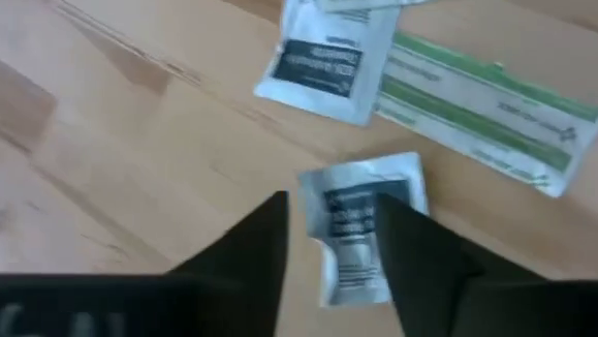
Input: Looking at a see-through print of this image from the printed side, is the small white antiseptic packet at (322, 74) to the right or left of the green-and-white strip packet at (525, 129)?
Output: Left
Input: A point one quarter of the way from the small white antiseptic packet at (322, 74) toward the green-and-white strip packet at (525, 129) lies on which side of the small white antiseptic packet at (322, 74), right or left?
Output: Right
